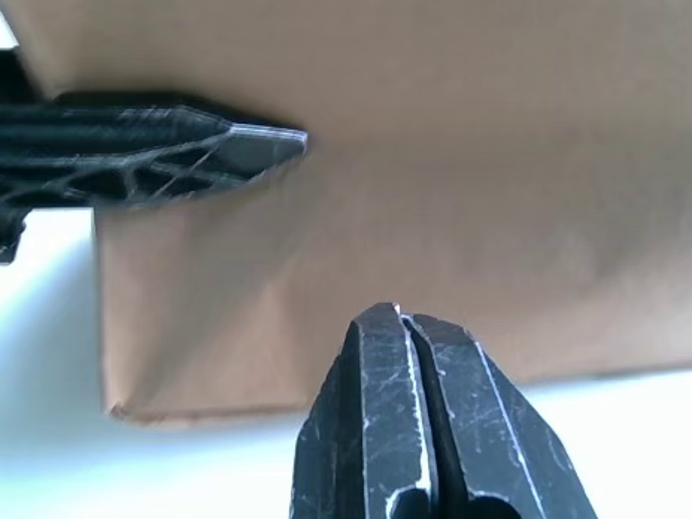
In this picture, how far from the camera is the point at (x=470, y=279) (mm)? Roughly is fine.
That's 158 millimeters.

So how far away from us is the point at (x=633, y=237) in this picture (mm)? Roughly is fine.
The point at (x=633, y=237) sits about 169 millimeters away.

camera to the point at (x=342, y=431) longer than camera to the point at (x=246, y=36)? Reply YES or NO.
NO

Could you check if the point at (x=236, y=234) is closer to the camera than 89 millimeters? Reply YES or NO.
NO

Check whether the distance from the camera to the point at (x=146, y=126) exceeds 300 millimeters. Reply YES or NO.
NO

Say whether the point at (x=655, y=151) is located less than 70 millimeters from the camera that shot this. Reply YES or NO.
NO

